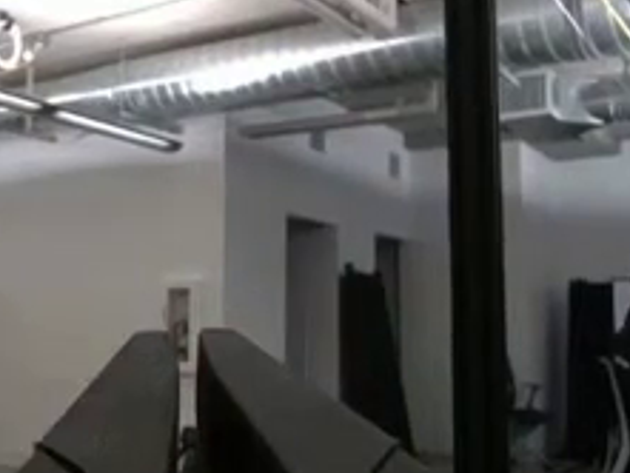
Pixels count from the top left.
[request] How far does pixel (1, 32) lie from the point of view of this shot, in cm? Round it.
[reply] 483 centimeters.
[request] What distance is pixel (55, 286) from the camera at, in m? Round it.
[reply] Roughly 5.28 meters from the viewpoint.
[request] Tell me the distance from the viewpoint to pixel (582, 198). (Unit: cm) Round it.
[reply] 569 centimeters or so.
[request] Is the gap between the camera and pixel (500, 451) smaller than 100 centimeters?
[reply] Yes
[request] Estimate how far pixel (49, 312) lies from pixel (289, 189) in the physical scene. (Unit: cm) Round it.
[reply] About 161 centimeters apart.
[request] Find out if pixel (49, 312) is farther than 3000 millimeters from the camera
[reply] Yes
